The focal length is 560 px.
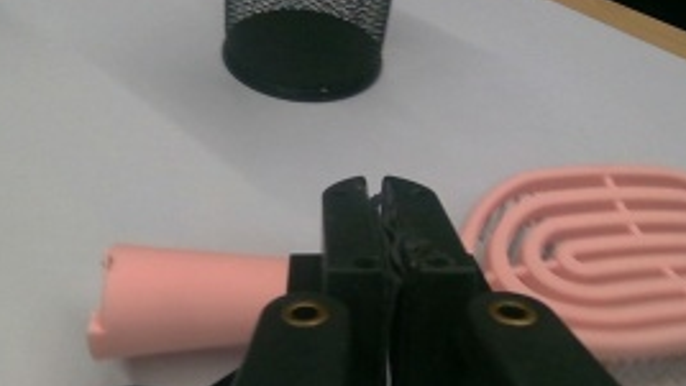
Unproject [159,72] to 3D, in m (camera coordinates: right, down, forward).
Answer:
(-0.089, -0.058, 0.266)

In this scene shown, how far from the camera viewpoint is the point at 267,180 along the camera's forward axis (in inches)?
8.76

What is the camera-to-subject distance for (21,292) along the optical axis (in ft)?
0.557

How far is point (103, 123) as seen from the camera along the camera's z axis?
0.765 ft

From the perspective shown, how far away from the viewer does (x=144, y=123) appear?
23.6 centimetres

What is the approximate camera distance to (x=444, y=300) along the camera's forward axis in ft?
0.233

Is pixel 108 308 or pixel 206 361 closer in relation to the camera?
pixel 108 308

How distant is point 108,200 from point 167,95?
7.0 cm

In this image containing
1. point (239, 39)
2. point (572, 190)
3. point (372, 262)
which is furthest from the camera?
point (239, 39)

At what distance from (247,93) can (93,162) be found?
0.259 feet

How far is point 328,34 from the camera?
247mm

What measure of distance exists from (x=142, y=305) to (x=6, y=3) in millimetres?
239

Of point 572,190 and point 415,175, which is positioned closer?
point 572,190

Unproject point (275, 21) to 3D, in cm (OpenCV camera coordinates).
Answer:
(-3.0, -7.5, 24.2)

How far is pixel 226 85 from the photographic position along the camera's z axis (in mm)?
265

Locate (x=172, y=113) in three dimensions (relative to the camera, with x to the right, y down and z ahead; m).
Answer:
(-0.076, -0.035, 0.245)

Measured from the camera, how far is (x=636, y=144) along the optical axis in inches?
10.79

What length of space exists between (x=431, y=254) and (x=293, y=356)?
0.080 ft

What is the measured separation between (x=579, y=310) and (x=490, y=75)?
0.588 ft

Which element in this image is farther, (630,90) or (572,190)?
(630,90)

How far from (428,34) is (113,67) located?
0.177m

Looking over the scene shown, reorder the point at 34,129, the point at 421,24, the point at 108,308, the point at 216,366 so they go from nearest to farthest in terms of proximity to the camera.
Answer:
the point at 108,308 < the point at 216,366 < the point at 34,129 < the point at 421,24

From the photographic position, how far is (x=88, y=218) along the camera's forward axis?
0.195m
